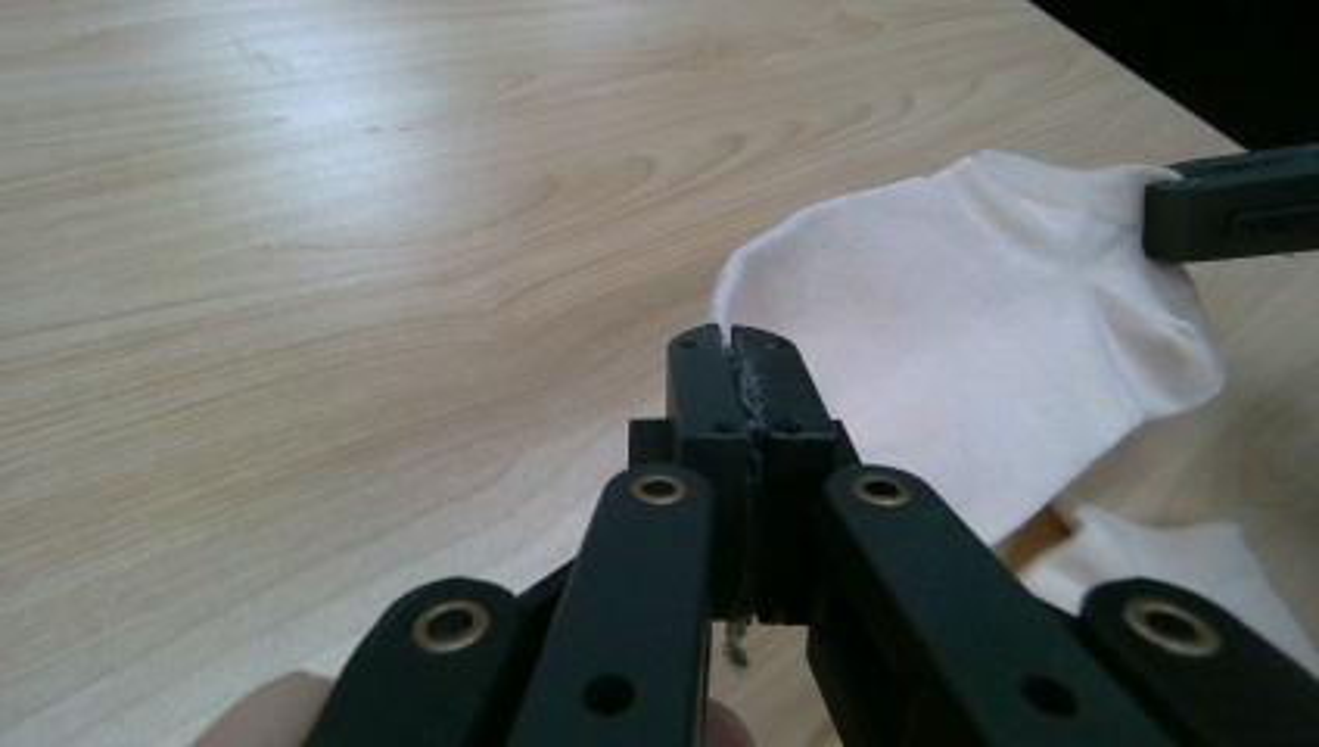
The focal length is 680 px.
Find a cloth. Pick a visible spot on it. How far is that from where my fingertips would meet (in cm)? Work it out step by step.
Where the fingertips would meet: pixel (720, 412), depth ~ 11.2 cm
Cloth: pixel (997, 334), depth ~ 17.3 cm
Ahead = object depth - fingertip depth = 17.3 - 11.2 = 6.1 cm
Right of the fingertips ~ 7.7 cm
Down from the fingertips ~ -1.6 cm
Distance = sqrt(ahead**2 + right**2 + down**2) = sqrt(6.1**2 + 7.7**2 + (-1.6)**2) = 10.0 cm
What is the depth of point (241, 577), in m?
0.14
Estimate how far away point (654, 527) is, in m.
0.07
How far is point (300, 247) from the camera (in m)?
0.20
